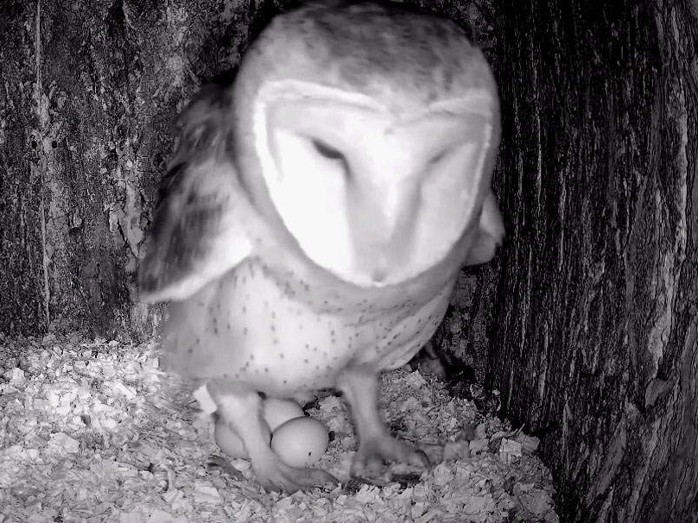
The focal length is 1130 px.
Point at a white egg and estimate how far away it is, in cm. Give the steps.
Position in the image: (300, 442)
Edges: (271, 448), (326, 436)
Apparent span = sqrt((326 - 271)^2 + (448 - 436)^2) = 56 px
True span ≈ 3.3 cm
Depth = focal length * true span / apparent span = 1130 * 3.3 / 56 = 66.6 cm
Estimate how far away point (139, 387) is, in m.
0.751
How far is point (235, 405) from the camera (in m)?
0.661
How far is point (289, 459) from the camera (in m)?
0.661
